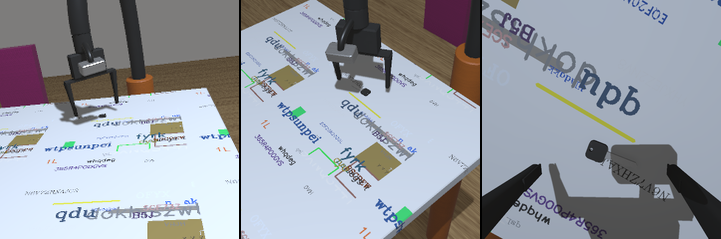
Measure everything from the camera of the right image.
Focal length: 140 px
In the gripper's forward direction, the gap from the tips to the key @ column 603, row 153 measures 1.7 cm.
